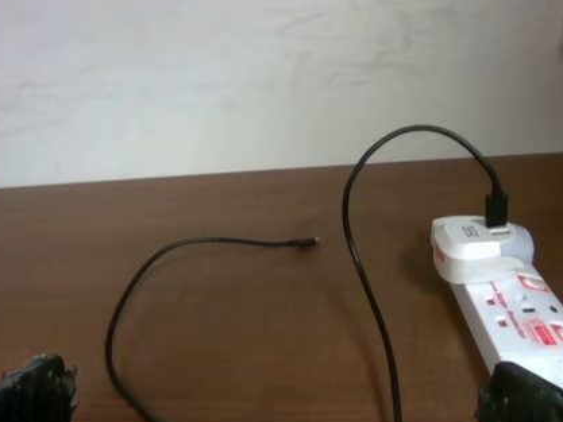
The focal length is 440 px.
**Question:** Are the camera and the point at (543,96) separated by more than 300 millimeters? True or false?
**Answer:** true

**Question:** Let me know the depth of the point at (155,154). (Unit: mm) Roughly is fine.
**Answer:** 626

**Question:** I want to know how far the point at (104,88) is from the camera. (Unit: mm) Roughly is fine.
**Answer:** 584

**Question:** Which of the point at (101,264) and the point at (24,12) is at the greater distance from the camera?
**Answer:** point at (24,12)

